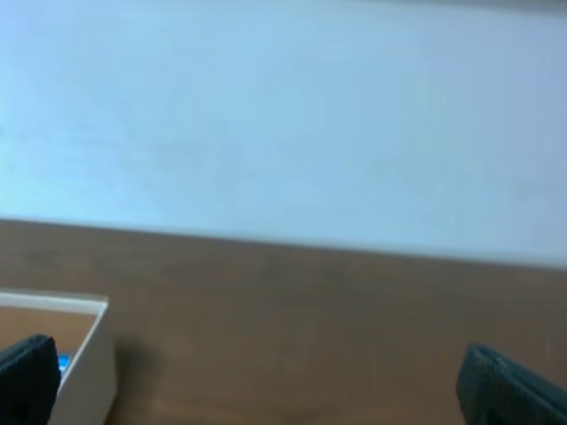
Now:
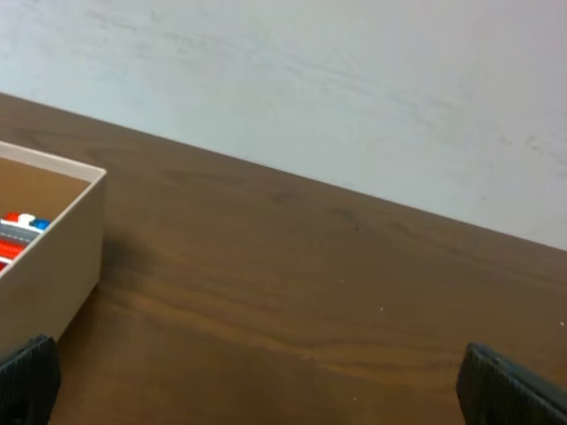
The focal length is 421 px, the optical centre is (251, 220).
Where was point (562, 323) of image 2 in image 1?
[552, 346]
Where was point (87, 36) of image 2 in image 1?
[77, 159]
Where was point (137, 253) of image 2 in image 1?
[148, 357]
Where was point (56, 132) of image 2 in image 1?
[61, 248]
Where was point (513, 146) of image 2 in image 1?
[475, 184]
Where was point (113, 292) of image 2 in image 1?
[131, 401]
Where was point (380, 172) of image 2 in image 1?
[360, 227]
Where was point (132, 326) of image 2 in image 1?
out of view
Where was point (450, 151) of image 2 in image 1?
[419, 198]
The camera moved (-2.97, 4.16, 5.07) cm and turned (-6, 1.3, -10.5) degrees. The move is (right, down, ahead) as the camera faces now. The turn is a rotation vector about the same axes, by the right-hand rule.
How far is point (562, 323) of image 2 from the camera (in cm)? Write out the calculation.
In image 1: (552, 346)
Lens distortion: small
Without the rotation = (552, 346) rotated by (6, -1.3, 10.5) degrees = (506, 347)
Parallax in x = 506 - 562 = -56 px
Pixels from centre = 506 - 251 = 255 px
Depth = (focal length * move right - pixels from centre * move ahead) / parallax = (421 * (-2.97) - 255 * 5.07) / (-56) = (-1250.37 - 1292.85) / (-56) = -2543.22 / (-56) = 45.4 cm
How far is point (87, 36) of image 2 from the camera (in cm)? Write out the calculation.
In image 1: (77, 159)
Lens distortion: small
Without the rotation = (77, 159) rotated by (6, -1.3, 10.5) degrees = (80, 80)
Parallax in y = 80 - 36 = 44 px
Pixels from centre = 80 - 220 = -140 px
Depth = (focal length * move down - pixels from centre * move ahead) / parallax = (421 * 4.16 - (-140) * 5.07) / 44 = (1751.36 - (-709.8)) / 44 = 2461.16 / 44 = 55.9 cm
